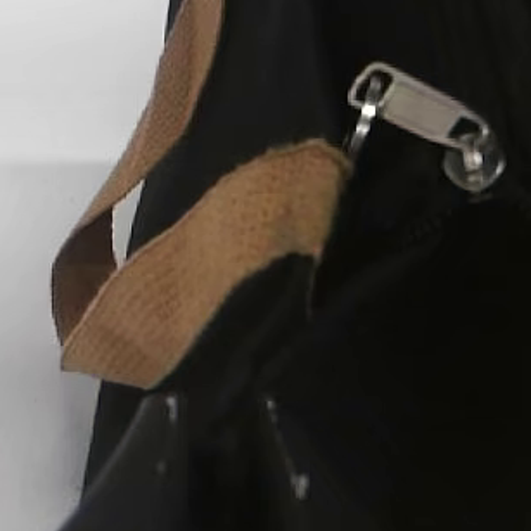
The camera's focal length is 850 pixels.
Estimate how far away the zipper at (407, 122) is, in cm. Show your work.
Physical size ≈ 2.5 cm
Opposite edges: (353, 108), (500, 148)
Apparent size = √((500 − 353)² + (148 − 108)²) = 152 px
Distance = focal length × physical size / apparent size = 850 × 2.5 / 152 = 14.0 cm
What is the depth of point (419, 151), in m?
0.137
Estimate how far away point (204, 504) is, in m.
0.105
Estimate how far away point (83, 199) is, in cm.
39.0
